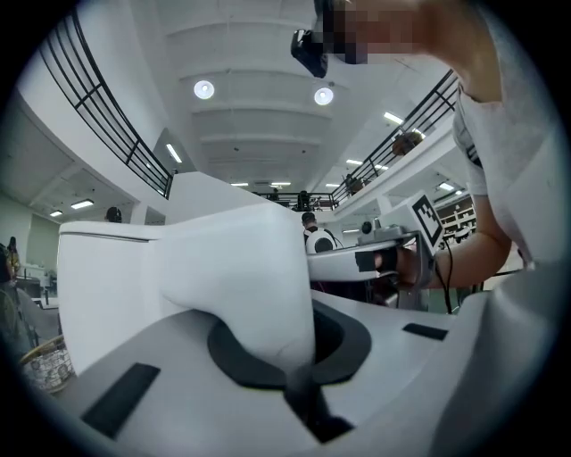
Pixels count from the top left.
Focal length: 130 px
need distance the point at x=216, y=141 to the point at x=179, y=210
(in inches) 113.8 inches
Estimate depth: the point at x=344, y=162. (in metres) 4.790 metres
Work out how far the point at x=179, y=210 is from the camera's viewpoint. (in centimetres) 271.9 centimetres
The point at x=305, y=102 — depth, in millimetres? 3040 millimetres
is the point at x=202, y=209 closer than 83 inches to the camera No
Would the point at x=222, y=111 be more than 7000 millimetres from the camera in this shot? No
